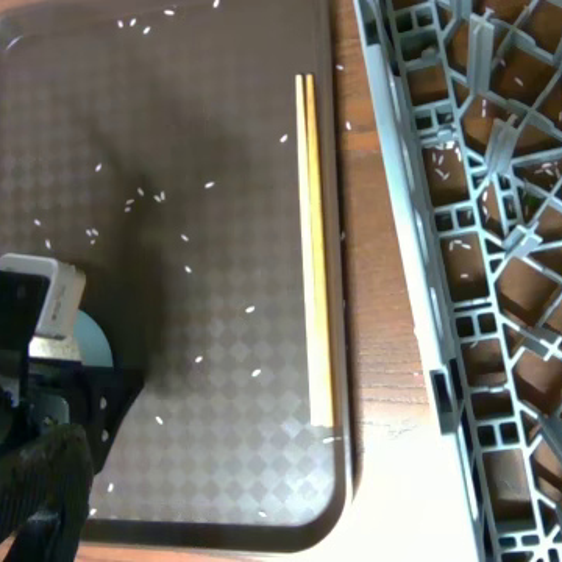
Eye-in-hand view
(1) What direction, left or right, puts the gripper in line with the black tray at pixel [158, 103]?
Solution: left
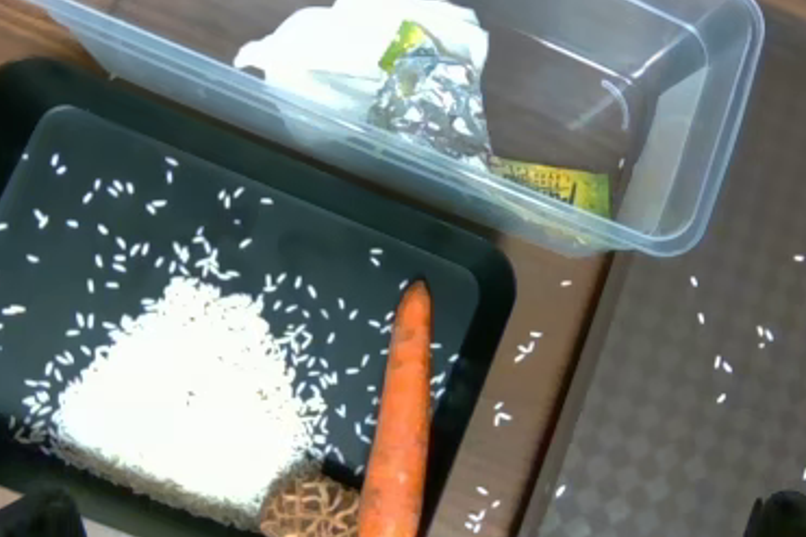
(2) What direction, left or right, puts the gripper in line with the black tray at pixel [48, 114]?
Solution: left
